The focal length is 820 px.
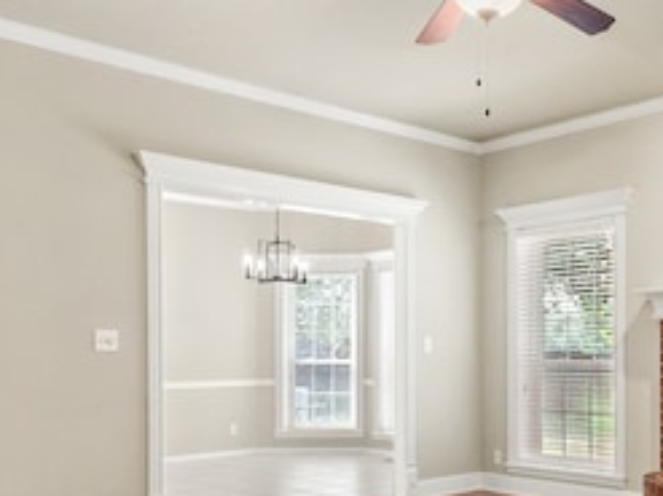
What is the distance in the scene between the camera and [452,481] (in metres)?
6.57

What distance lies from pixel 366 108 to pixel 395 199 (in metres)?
0.72

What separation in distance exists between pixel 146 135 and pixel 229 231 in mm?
4984

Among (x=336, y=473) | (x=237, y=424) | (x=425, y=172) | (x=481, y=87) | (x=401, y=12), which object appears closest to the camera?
(x=401, y=12)

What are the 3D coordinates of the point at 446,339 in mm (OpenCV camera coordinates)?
(961, 755, 6732)

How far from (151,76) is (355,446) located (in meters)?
5.82

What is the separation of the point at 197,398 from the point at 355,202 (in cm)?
460

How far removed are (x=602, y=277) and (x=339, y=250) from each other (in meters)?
4.72

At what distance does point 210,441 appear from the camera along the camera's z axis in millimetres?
9979

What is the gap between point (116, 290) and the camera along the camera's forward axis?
523cm

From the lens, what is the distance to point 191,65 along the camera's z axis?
18.2ft

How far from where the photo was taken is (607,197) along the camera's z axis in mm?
5926

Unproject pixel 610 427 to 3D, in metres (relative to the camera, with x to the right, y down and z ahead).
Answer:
(2.05, 1.32, 5.73)

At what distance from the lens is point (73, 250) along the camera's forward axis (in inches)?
202

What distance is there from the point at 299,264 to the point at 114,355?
4.70 m

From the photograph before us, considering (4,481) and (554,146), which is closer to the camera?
(4,481)

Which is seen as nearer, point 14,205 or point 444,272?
point 14,205

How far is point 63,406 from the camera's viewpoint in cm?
496

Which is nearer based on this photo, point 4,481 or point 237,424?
point 4,481

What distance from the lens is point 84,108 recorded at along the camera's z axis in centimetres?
526

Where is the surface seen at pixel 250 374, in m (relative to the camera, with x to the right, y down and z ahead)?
(-0.94, 1.57, 10.33)

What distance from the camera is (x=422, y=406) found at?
6.51 meters

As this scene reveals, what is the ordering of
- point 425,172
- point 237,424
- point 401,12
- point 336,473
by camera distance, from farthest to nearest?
point 237,424 → point 336,473 → point 425,172 → point 401,12
